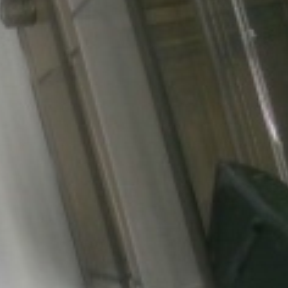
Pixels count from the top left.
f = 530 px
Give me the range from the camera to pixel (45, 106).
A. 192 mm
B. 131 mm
A. 192 mm

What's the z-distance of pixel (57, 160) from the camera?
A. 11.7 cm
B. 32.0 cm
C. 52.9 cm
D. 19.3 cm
D. 19.3 cm

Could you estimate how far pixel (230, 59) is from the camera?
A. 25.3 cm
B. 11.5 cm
B. 11.5 cm

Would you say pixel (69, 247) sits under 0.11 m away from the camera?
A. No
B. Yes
A. No

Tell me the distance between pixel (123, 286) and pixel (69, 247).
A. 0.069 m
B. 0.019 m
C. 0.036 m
C. 0.036 m

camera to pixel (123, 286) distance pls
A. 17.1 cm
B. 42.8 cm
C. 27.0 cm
A. 17.1 cm

